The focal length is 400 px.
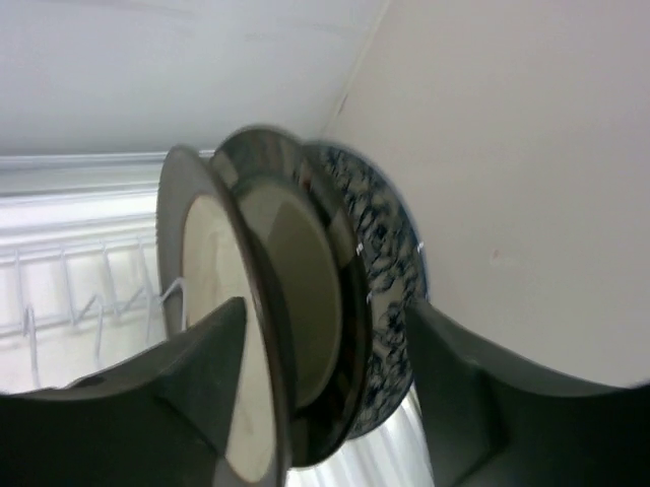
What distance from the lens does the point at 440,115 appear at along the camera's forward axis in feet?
1.295

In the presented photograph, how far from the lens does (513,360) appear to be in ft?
0.286

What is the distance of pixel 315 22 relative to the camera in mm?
407

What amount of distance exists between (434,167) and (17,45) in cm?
37.8

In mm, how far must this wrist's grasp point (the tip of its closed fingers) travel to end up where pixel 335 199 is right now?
69

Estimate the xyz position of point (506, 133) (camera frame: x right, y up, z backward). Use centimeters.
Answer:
(14.9, 9.9, -34.0)

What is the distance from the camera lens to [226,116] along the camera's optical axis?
1.520 feet

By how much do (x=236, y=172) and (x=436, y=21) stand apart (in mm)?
253

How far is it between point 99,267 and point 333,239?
0.828ft

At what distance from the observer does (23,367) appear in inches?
11.67

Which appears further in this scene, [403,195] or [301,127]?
[301,127]

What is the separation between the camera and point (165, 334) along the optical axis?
13.65 inches

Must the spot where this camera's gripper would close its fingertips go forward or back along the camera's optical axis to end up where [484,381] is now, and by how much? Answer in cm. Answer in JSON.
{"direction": "back", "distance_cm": 7.3}

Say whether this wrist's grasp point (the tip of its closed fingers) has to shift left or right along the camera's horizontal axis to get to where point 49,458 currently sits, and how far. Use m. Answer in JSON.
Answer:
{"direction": "left", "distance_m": 0.032}

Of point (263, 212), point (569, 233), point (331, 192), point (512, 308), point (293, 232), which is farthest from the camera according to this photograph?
point (512, 308)

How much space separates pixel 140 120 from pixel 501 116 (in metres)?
0.357

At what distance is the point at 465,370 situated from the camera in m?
0.085

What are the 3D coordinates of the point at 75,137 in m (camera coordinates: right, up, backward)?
(-0.260, 0.113, -0.401)

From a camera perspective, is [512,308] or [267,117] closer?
[512,308]

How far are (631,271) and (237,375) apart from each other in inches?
11.16

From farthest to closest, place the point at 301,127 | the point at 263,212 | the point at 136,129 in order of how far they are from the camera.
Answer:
the point at 301,127 → the point at 136,129 → the point at 263,212

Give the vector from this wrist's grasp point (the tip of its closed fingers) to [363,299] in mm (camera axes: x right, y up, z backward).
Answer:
(18, -4, -47)

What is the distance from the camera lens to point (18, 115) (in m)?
0.361

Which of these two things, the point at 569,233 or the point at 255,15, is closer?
the point at 569,233

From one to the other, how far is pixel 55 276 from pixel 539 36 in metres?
0.437

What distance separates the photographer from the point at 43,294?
0.324 m

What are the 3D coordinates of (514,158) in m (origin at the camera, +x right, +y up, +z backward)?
(0.155, 0.076, -0.338)
